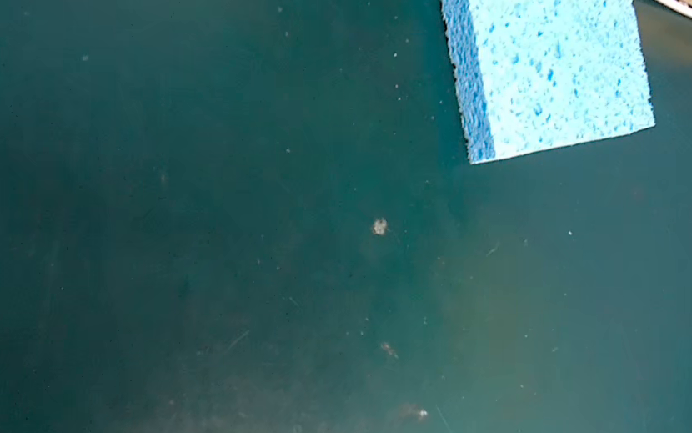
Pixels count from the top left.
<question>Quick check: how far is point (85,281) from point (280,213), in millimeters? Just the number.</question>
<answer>58</answer>
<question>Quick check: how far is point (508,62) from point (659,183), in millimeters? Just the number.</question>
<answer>137</answer>
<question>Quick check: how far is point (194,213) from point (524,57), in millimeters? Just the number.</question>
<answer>142</answer>
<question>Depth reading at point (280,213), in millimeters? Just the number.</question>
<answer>168</answer>
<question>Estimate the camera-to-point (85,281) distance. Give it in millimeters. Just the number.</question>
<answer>134</answer>
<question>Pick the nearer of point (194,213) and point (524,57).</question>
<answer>point (194,213)</answer>
